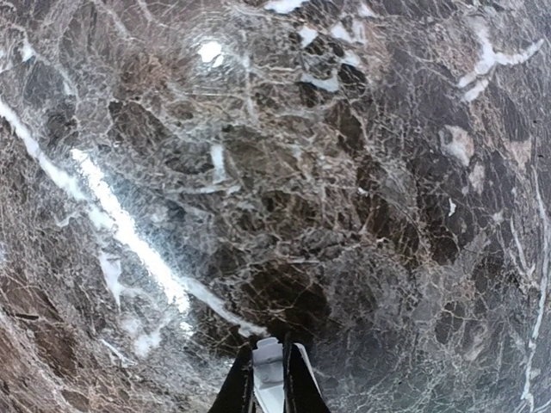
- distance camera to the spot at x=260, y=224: 0.09 metres.
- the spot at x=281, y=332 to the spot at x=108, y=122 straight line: 0.09 metres.
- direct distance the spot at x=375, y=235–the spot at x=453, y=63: 0.07 metres.
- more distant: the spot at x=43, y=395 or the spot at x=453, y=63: The spot at x=43, y=395.
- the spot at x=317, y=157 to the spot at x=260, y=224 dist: 0.03 metres.
